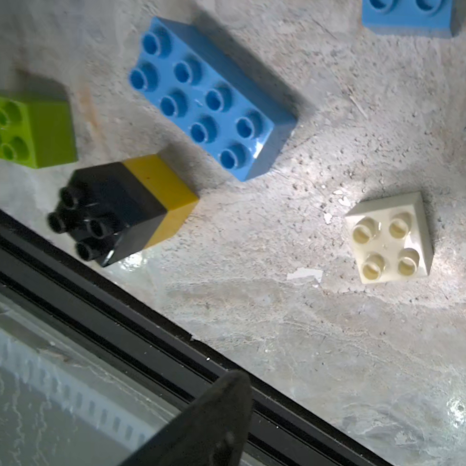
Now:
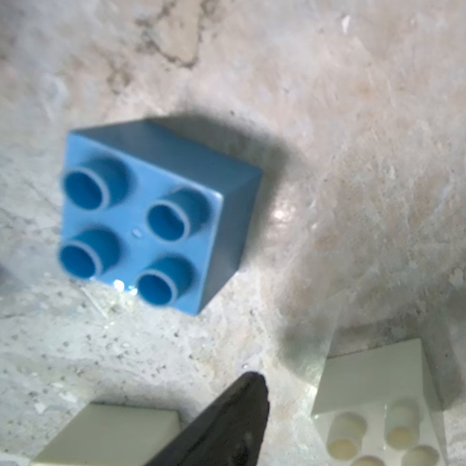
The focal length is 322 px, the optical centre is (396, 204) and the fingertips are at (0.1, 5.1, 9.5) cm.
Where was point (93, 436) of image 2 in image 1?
[375, 205]
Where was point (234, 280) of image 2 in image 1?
[451, 45]
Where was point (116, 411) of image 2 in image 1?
[379, 200]
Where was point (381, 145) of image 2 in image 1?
out of view
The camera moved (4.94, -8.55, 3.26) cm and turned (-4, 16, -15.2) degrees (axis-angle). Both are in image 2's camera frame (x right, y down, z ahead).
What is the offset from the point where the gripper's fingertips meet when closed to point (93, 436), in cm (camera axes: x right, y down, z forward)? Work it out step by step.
In image 1: (375, 205)
Lens distortion: small
Corrected for the turn = (375, 205) rotated by (4, -16, 15.2) degrees = (285, 164)
Shift in y = 164 - 436 = -272 px
Pixels from centre = 164 - 204 = -40 px
Depth = (focal length * move down - pixels from centre * move ahead) / shift = (322 * (-8.55) - (-40) * 3.26) / (-272) = (-2753.1 - (-130.4)) / (-272) = -2622.7 / (-272) = 9.6 cm
Right of the camera: about -9.1 cm
Down from the camera: about 6.5 cm
From the fingertips = (right, down, depth) - fingertips = (-9.1, 6.5, 9.6) - (0.1, 5.1, 9.5) = (-9.2, 1.4, 0.1) cm
Would the fingertips close on that exact spot? no
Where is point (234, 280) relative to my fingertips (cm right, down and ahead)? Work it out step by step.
In image 1: (451, 45)
Lens distortion: small
Corrected for the turn = (451, 45) rotated by (4, -16, 15.2) degrees = (405, 29)
Shift in y = 29 - 280 = -251 px
Pixels from centre = 29 - 204 = -175 px
Depth = (focal length * move down - pixels from centre * move ahead) / shift = (322 * (-8.55) - (-175) * 3.26) / (-251) = (-2753.1 - (-570.5)) / (-251) = -2182.6 / (-251) = 8.7 cm
Right of the camera: about -4.4 cm
Down from the camera: about 1.9 cm
From the fingertips = (right, down, depth) - fingertips = (-4.4, 1.9, 8.7) - (0.1, 5.1, 9.5) = (-4.5, -3.2, -0.8) cm
Would the fingertips close on that exact spot? no
